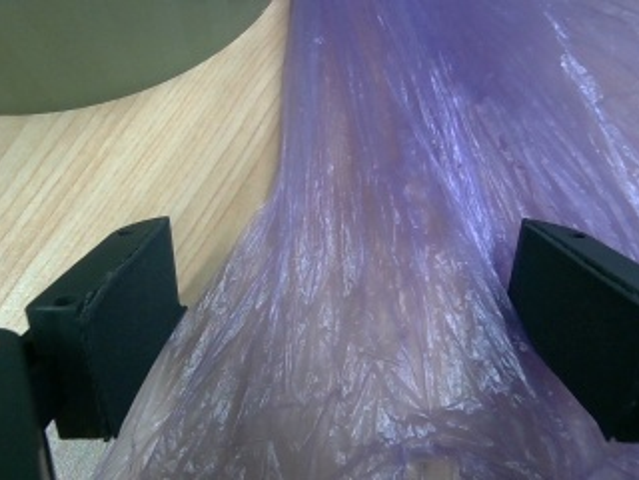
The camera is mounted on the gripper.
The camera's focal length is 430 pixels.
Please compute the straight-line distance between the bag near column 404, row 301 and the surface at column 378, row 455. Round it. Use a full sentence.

From the bag near column 404, row 301 to the surface at column 378, row 455 it is 3 cm.

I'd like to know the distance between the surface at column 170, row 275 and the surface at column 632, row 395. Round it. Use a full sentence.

The 3D distance between the surface at column 170, row 275 and the surface at column 632, row 395 comes to 8 cm.

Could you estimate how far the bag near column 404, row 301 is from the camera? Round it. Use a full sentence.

The distance between the lens and the bag near column 404, row 301 is 11 cm.

